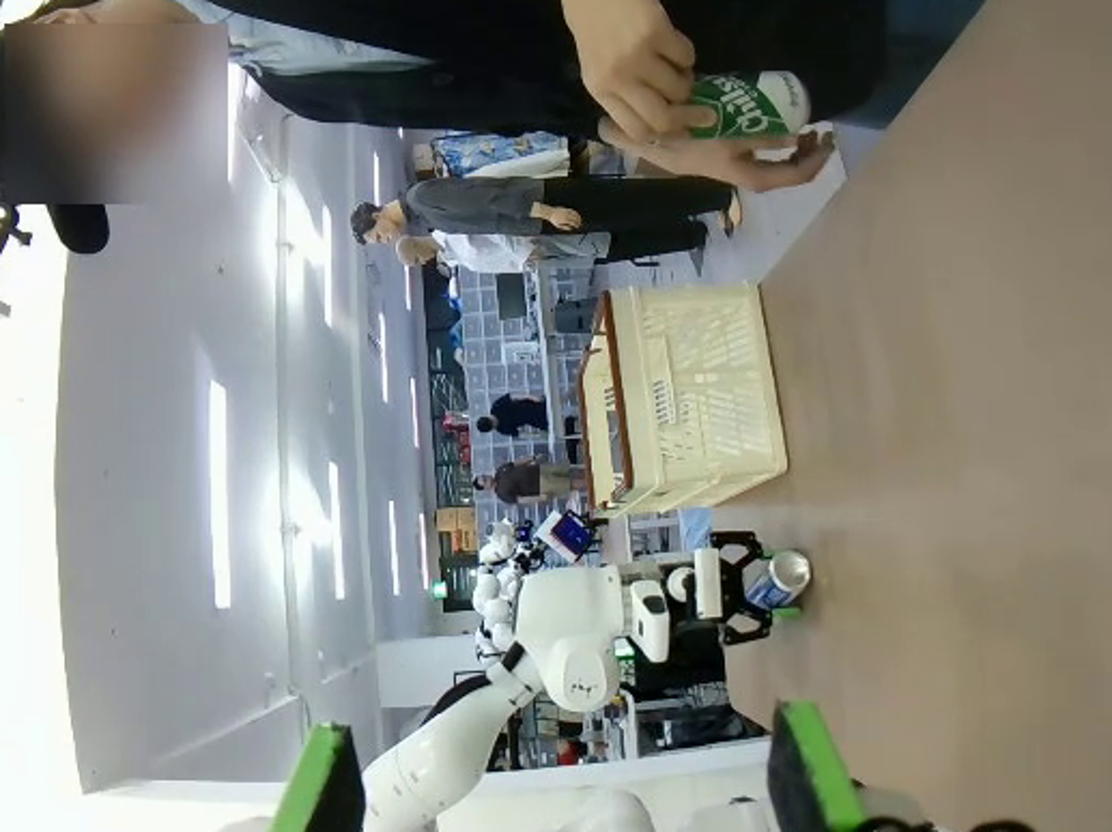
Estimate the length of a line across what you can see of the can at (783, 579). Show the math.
True size ≈ 7.5 cm
Edge pixels: (762, 606), (802, 555)
Apparent size = √((802 - 762)² + (606 - 555)²) = 65 px
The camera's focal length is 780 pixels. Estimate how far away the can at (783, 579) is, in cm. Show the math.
Depth = focal length × true size / apparent size = 780 × 7.5 / 65 = 90.0 cm
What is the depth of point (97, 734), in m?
2.12
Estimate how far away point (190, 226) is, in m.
3.12
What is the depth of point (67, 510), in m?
2.13
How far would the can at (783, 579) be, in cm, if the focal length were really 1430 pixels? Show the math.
Depth = focal length × true size / apparent size = 1430 × 7.5 / 65 = 165.0 cm
